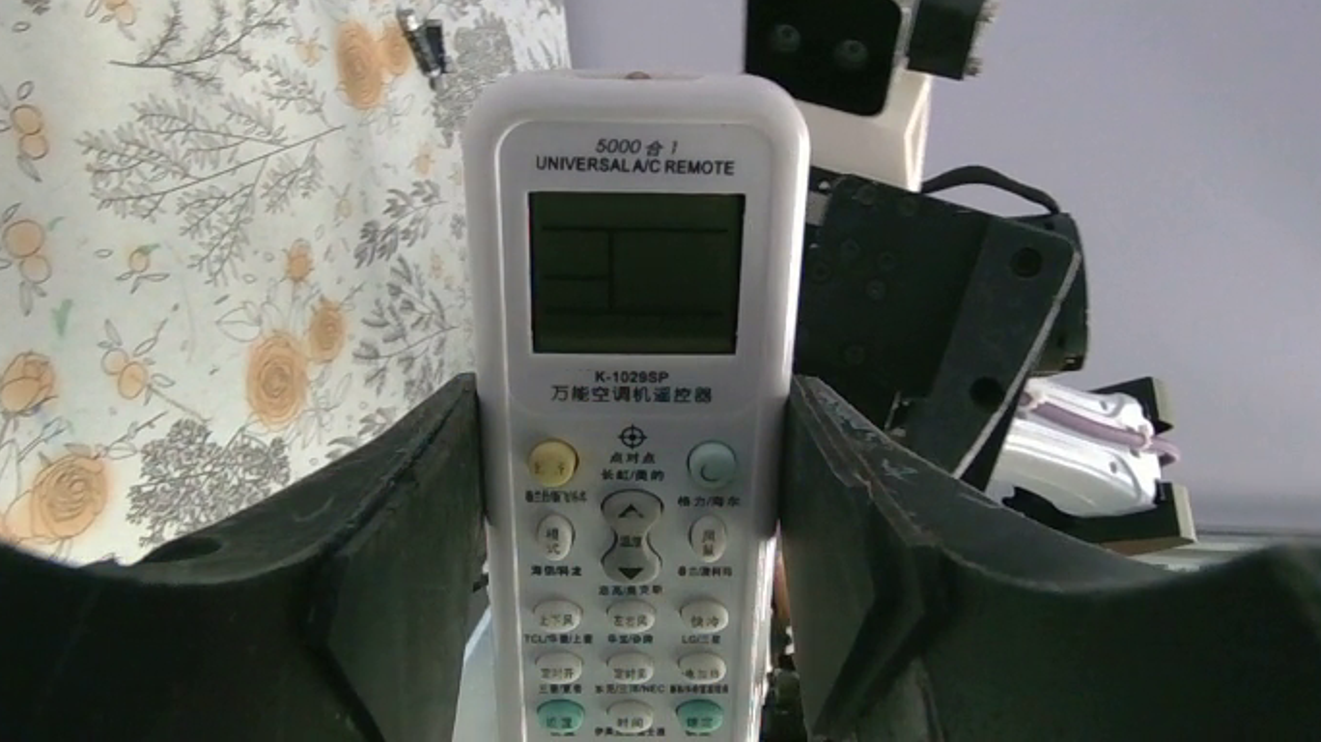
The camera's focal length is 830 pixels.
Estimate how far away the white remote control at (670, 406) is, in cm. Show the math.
Real span ≈ 4.7 cm
Edge pixels: (481, 406), (785, 406)
Apparent span = 785 - 481 = 304 px
Distance = focal length * real span / apparent span = 830 * 4.7 / 304 = 12.8 cm
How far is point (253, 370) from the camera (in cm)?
34.9
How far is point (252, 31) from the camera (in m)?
0.355
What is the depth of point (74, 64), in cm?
27.0
